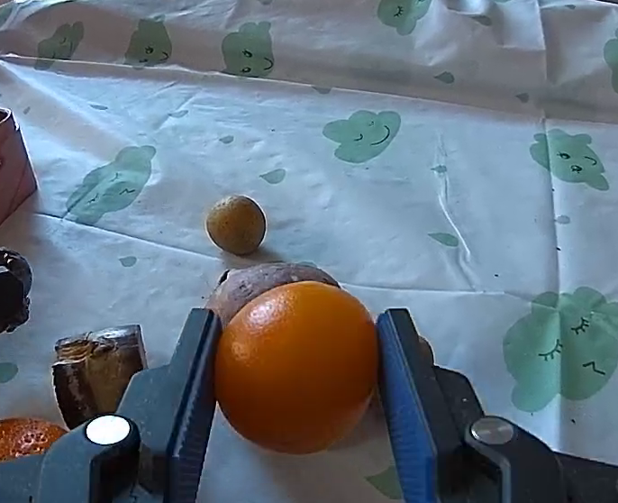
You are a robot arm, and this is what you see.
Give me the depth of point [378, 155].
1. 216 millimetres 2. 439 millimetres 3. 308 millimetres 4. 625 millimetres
3
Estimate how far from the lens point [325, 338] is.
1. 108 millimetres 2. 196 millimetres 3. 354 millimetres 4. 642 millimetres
1
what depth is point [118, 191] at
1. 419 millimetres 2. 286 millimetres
2
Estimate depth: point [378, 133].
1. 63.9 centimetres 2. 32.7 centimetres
2
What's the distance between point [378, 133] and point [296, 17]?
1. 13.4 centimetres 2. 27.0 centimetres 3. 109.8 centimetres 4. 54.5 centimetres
1
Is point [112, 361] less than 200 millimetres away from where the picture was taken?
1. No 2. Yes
2
